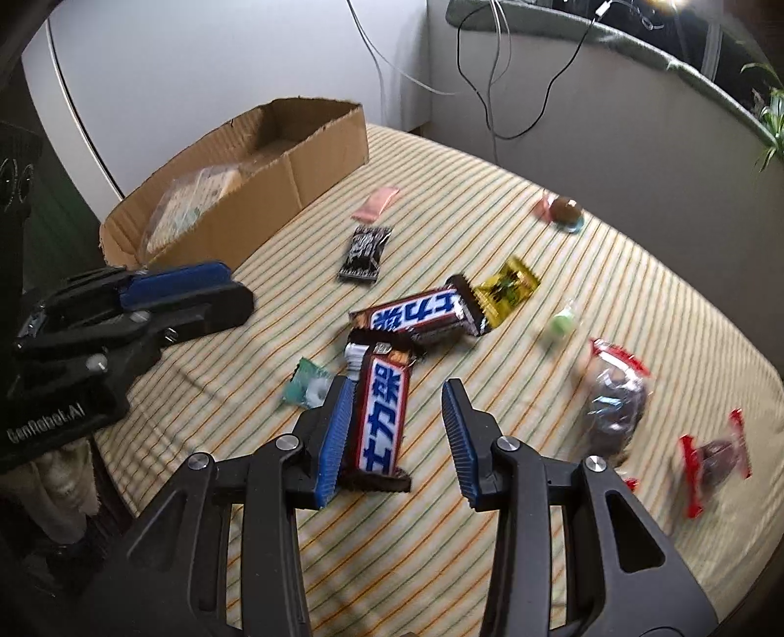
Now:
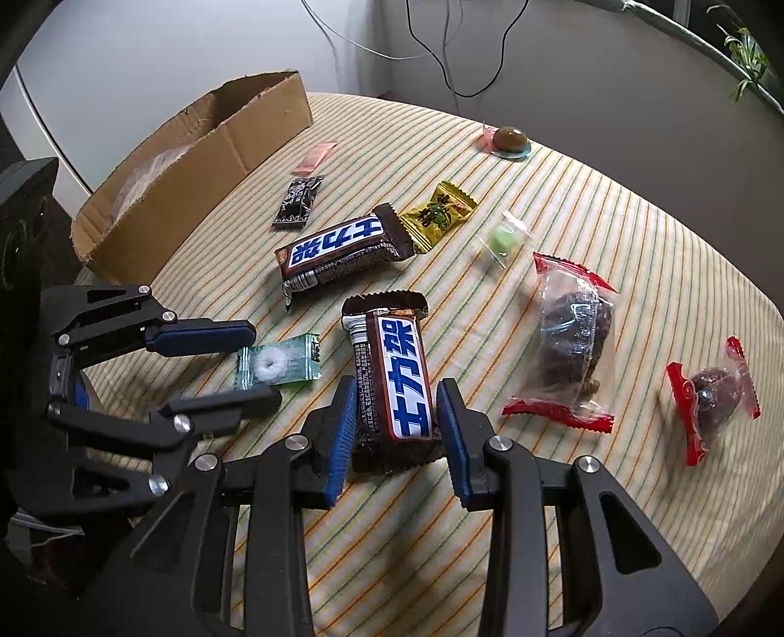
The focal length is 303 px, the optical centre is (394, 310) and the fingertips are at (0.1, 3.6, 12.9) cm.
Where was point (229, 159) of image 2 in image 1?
[287, 193]
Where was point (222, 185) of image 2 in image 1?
[276, 218]
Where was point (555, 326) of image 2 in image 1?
[604, 408]
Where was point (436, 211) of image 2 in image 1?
[507, 288]
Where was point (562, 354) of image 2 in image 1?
[608, 433]
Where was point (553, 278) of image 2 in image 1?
[600, 358]
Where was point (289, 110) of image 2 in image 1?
[349, 145]
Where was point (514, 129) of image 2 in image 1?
[570, 199]
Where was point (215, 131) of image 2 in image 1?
[278, 162]
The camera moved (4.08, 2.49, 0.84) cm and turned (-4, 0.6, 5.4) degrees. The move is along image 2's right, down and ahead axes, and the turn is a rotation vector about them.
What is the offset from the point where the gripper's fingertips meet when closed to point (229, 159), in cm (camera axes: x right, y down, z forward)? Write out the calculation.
Same point in image 1: (287, 193)
Lens distortion: too large to triangulate
Depth ≈ 20.0 cm
Right of the camera ≈ -13.6 cm
Down from the camera ≈ -12.4 cm
From the fingertips = (right, down, depth) − fingertips = (-13.6, -12.4, 20.0) − (0.1, 3.6, 12.9) = (-13.7, -16.0, 7.1) cm
Is that point where the fingertips would close? no
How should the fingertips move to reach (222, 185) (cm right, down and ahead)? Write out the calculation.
Same point in image 1: (276, 218)
Lens distortion: too large to triangulate
Depth ≈ 20.8 cm
Right of the camera ≈ -14.4 cm
Down from the camera ≈ -10.5 cm
From the fingertips = (right, down, depth) − fingertips = (-14.4, -10.5, 20.8) − (0.1, 3.6, 12.9) = (-14.5, -14.1, 7.9) cm
Is that point where the fingertips would close? no
